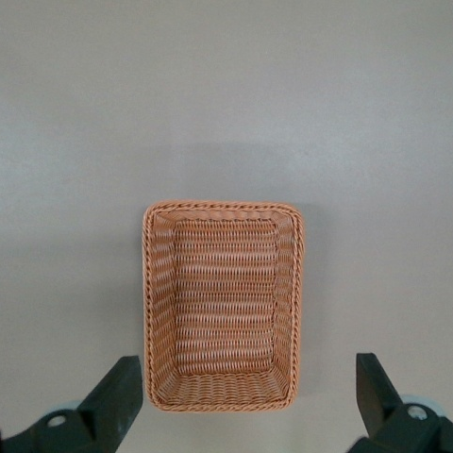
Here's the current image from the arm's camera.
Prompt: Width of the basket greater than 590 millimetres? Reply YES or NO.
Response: NO

